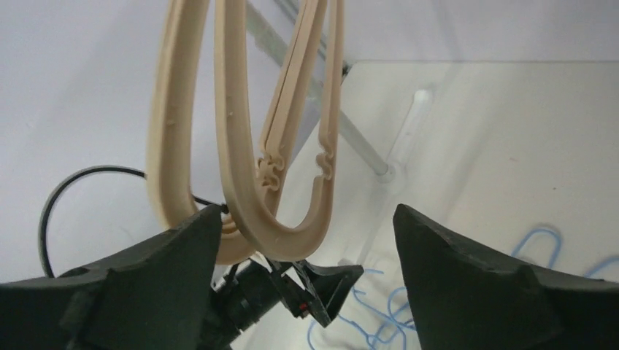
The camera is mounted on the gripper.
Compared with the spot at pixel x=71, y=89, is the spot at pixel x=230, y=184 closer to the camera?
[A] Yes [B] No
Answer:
A
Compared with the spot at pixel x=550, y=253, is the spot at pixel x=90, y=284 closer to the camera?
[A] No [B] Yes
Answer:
B
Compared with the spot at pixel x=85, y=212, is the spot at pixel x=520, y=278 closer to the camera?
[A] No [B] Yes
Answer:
B
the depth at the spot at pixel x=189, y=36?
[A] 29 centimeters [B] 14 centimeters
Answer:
B
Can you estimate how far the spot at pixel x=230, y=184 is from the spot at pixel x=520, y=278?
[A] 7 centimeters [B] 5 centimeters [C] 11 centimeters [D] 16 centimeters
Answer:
C
